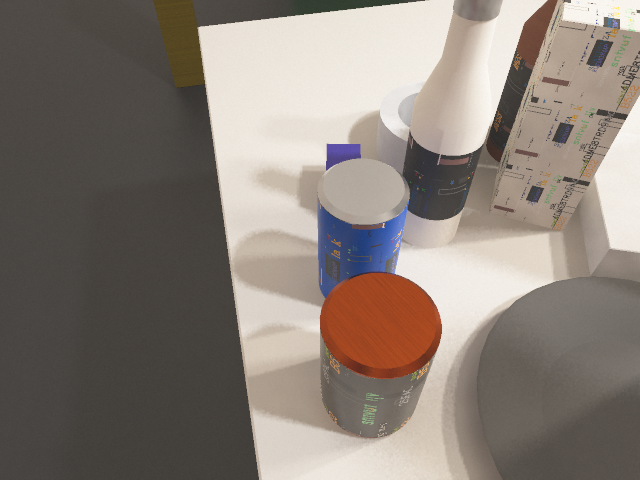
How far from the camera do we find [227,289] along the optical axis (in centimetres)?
117.8

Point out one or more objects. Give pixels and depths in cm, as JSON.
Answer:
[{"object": "can", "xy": [376, 351], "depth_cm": 29.0}]

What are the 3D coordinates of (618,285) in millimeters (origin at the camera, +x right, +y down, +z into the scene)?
(251, 38, 426)

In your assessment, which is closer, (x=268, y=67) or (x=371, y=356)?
(x=371, y=356)

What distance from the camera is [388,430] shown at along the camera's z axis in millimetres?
355

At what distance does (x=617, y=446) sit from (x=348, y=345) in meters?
0.222

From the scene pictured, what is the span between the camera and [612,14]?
0.353m

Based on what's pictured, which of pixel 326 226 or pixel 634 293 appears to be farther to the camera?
pixel 634 293

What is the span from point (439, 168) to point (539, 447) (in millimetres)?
216

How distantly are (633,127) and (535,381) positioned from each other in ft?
1.219

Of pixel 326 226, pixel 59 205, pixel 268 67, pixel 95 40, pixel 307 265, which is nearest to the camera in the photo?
pixel 326 226

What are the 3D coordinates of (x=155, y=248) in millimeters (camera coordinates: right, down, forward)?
(-409, 21, 1256)

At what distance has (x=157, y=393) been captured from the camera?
1.020 meters

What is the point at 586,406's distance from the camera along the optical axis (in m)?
0.377

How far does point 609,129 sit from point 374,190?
20.0cm

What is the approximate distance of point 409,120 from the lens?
0.580 m

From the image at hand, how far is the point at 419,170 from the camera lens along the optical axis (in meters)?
0.413

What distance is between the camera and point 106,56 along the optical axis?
1.814 metres
